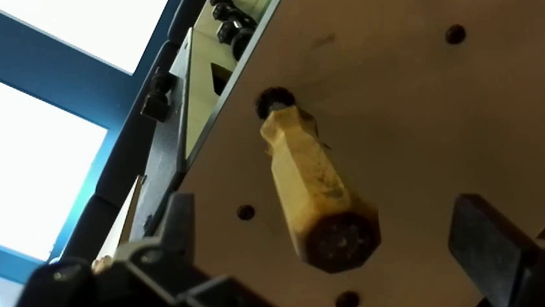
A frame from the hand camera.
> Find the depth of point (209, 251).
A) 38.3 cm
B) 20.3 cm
A) 38.3 cm
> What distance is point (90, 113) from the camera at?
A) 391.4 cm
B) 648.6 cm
A) 391.4 cm
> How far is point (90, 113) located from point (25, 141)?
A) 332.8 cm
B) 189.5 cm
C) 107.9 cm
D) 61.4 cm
D) 61.4 cm
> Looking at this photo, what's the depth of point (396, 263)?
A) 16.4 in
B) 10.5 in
A) 16.4 in
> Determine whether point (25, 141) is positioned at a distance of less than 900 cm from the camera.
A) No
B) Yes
B) Yes
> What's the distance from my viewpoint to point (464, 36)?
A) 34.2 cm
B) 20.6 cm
A) 34.2 cm
